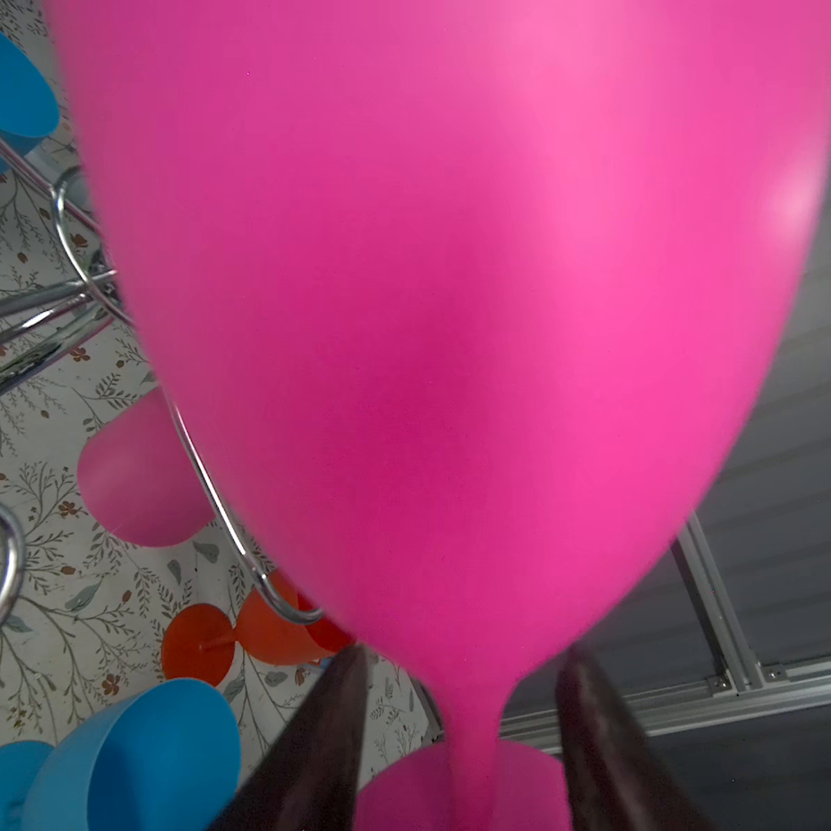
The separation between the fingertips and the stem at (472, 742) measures 19 millimetres.
